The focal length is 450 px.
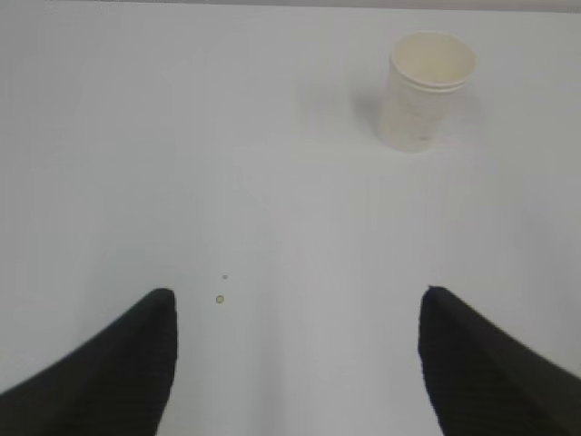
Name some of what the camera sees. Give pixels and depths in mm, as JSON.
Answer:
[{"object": "cup", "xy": [424, 89], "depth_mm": 357}]

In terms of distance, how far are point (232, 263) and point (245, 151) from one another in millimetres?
118

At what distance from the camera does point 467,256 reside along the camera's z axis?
0.359 metres

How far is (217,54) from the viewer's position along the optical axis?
0.494 meters

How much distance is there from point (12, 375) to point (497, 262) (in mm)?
355

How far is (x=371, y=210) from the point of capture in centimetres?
38.1

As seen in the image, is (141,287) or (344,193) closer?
(141,287)

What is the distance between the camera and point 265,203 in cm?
37.8

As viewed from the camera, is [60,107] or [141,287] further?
[60,107]

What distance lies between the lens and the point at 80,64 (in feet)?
1.542

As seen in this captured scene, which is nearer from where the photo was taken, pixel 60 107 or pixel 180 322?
pixel 180 322

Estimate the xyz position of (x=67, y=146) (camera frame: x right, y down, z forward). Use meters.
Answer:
(-0.200, -0.051, 0.403)

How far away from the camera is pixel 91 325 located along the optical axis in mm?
309

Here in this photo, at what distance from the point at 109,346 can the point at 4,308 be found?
28.1 centimetres

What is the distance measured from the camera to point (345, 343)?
31.1 cm

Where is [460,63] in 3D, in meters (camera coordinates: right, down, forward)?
(0.145, -0.120, 0.385)

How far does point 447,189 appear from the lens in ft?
1.310

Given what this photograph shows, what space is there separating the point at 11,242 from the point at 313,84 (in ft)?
1.024
